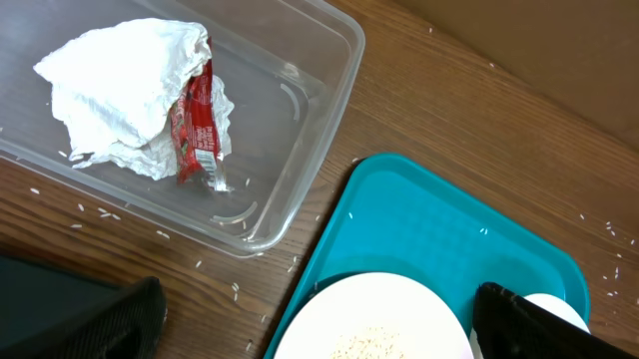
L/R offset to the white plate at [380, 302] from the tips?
Best guess: 0.054 m right.

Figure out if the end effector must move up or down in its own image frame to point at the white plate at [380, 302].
Nudge it down.

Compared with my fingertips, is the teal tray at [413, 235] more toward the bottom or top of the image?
The teal tray at [413, 235] is closer to the top edge than the fingertips.

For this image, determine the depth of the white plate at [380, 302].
Roughly 0.289 m.

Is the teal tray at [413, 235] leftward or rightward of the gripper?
Should be right.

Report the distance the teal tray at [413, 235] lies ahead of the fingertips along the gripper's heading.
About 0.199 m along the axis.

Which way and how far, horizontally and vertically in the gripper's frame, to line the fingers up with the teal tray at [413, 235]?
It's 0.094 m right and 0.122 m down.

